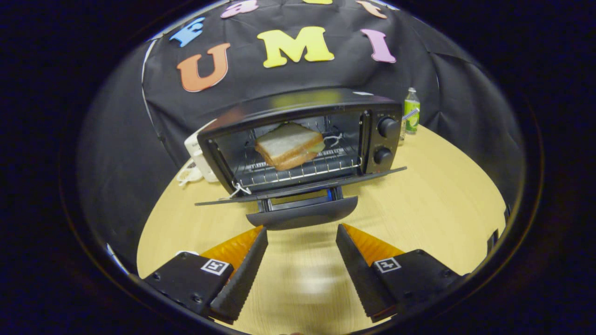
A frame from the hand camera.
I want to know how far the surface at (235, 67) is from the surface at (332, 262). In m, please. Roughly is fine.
0.85 m
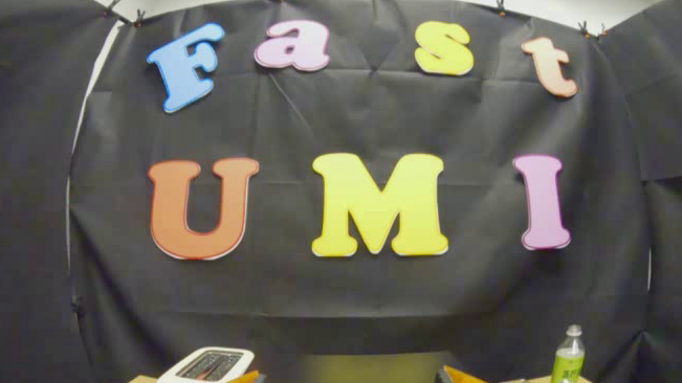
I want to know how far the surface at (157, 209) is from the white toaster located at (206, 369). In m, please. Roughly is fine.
0.53 m
